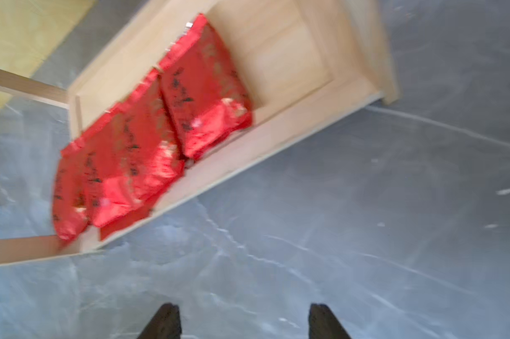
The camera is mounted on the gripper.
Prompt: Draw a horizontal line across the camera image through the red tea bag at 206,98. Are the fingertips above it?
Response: no

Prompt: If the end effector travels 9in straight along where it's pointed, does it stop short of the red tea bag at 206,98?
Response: no

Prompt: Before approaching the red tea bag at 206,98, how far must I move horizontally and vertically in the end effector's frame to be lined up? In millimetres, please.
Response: 23 to the left and 37 up

